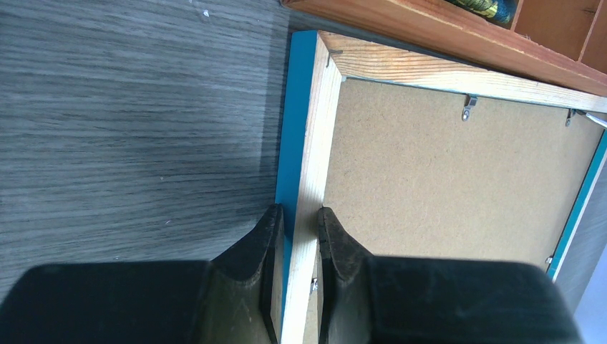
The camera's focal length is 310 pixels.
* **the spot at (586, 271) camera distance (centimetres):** 55.5
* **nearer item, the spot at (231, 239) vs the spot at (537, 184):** spot at (231, 239)
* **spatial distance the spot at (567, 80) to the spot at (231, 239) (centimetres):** 24.3
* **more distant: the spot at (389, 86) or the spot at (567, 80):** spot at (567, 80)
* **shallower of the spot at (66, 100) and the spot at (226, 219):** spot at (66, 100)
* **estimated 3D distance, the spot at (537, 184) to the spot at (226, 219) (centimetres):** 30.8
